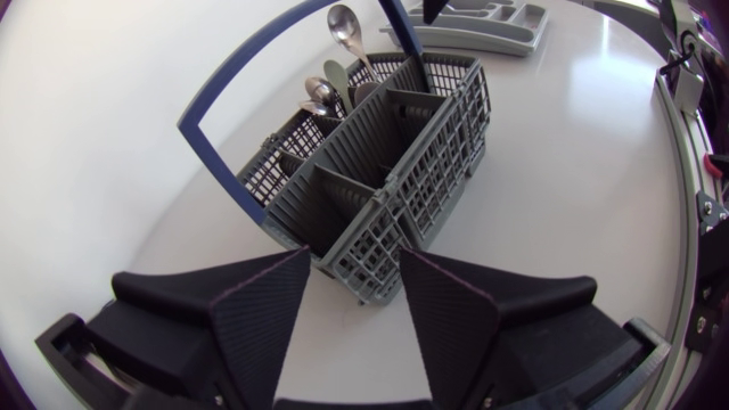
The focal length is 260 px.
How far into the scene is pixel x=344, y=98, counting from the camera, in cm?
27

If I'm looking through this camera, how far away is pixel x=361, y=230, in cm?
15

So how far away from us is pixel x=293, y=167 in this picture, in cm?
23

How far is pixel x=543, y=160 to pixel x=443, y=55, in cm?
16

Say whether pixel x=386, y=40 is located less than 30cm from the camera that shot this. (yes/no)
no

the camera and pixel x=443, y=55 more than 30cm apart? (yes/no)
no

